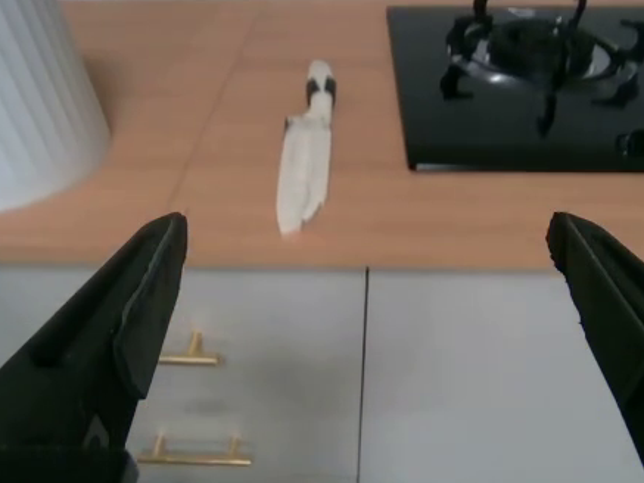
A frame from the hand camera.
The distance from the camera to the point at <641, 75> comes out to 52 centimeters.
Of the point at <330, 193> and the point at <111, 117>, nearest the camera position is the point at <330, 193>.
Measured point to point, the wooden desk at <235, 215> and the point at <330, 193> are 8 centimeters apart.
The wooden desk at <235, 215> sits 38 centimeters from the camera.
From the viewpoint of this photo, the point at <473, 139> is 44 centimeters away.
